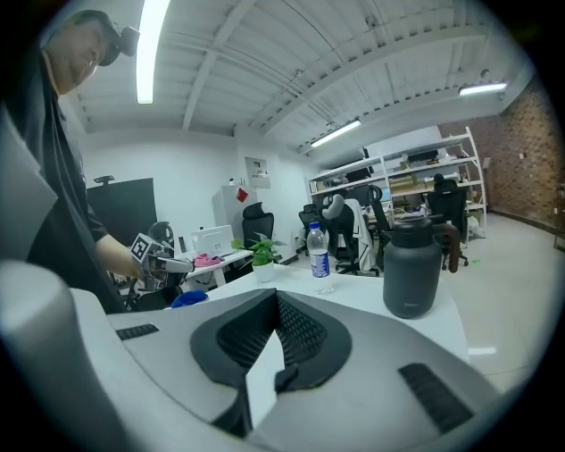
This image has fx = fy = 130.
Distance from camera to the point at (175,225): does it exceed 4ft?
Answer: yes
How far is the point at (173,142) away from the point at (313,288) (feet)?
Answer: 8.5ft
Tell which is farther away: the point at (313,288) or the point at (222,156).
Answer: the point at (222,156)
What's the spatial distance between the point at (175,225) and the point at (222,156) (feet)?
Answer: 4.5ft
How far does the camera sit from the point at (173,142) (feet)?
Answer: 5.0ft
How do the point at (391,134) and the point at (231,268) compare, which is closer to the camera?
Answer: the point at (231,268)
If I'm looking through this camera, how far away is the point at (357,270) (feet)?
Answer: 5.2ft
Please determine how far apart the point at (231,268) and the point at (357,270) are. (Unit: feet)
Answer: 5.1ft
